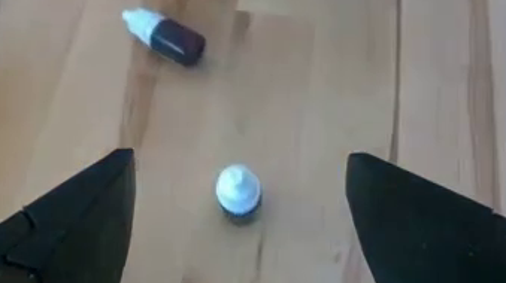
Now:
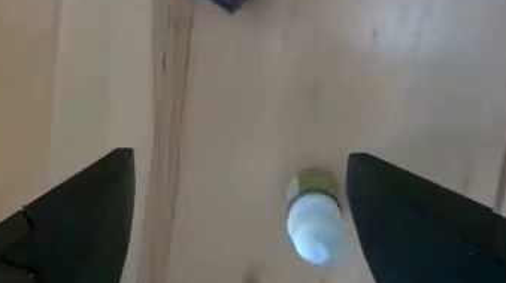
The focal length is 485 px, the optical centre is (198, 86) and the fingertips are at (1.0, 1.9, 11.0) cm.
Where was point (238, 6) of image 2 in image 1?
[190, 63]
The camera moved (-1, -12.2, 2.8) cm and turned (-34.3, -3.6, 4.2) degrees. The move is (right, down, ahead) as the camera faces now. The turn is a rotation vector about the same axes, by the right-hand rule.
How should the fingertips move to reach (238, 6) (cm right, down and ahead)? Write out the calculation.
Same point in image 1: (190, 63)
Lens distortion: small
Without the rotation = (190, 63) rotated by (34.3, 3.6, -4.2) degrees = (208, -280)
Shift in y = -280 - 6 = -286 px
Pixels from centre = -280 - 86 = -366 px
Depth = (focal length · move down - pixels from centre · move ahead) / shift = (485 · (-12.2) - (-366) · 2.8) / (-286) = (-5917 - (-1024.8)) / (-286) = -4892.2 / (-286) = 17.1 cm
Right of the camera = (x - centre x) · depth / focal length = (238 - 198) · 17.1 / 485 = 1.4 cm
Down from the camera = (y - centre y) · depth / focal length = (6 - 86) · 17.1 / 485 = -2.8 cm
Offset = (right, down, depth) - fingertips = (1.4, -2.8, 17.1) - (1.0, 1.9, 11.0) = (0.4, -4.7, 6.1) cm
Would closing now pinch that exact spot? no
